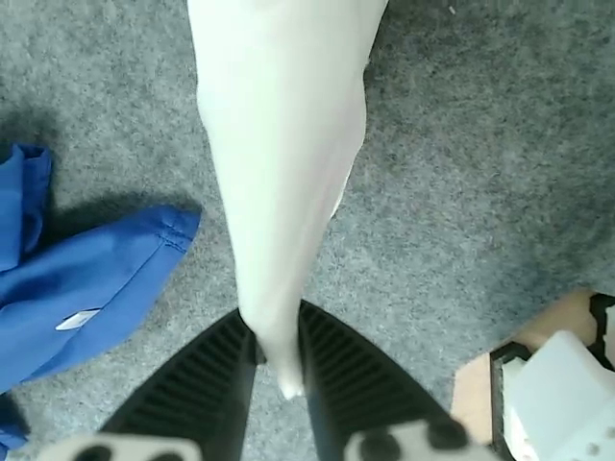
Please tell me the depth of the spot at (11, 77) as seen from the camera. Reply in plain English.
Its depth is about 8 inches.
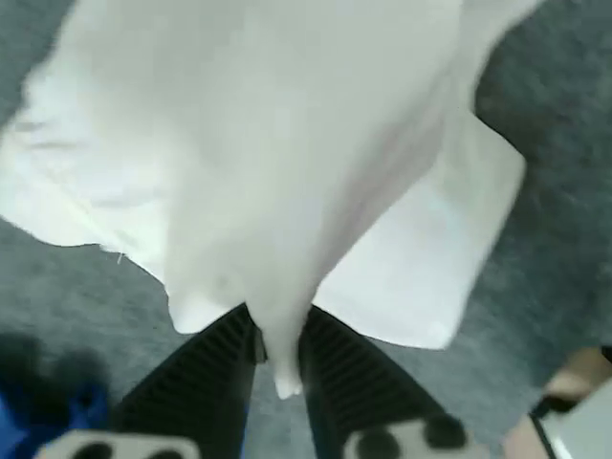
Please tell me the depth of the spot at (457, 445) as seen from the camera. Reply in plain English.
Its depth is about 3 inches.
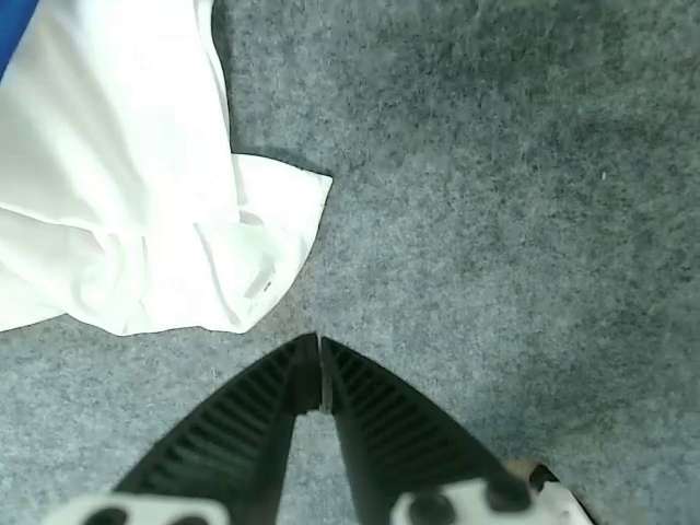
Please tell me the depth of the white shirt at (132, 197) as seen from the camera. Reply in plain English.
Its depth is about 7 inches.
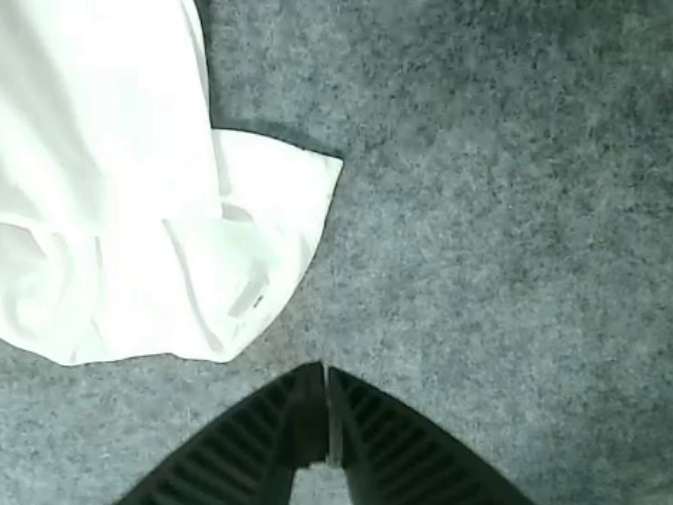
Please tell me the depth of the white shirt at (69, 201) as seen from the camera. Reply in plain English.
Its depth is about 7 inches.
